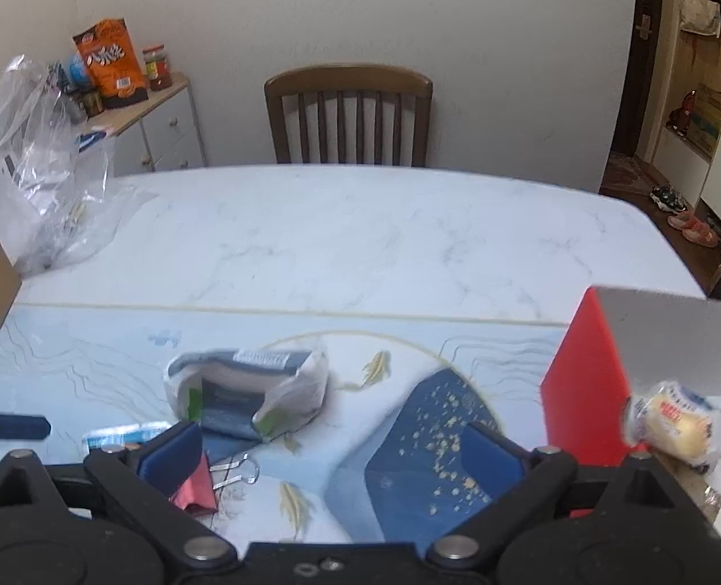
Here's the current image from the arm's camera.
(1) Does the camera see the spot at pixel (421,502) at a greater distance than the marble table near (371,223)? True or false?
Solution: False.
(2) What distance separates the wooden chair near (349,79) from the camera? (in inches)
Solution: Around 41.4 inches.
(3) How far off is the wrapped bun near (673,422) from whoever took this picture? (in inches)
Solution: Around 8.4 inches.
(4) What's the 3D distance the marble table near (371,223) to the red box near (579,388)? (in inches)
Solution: Around 12.3 inches.
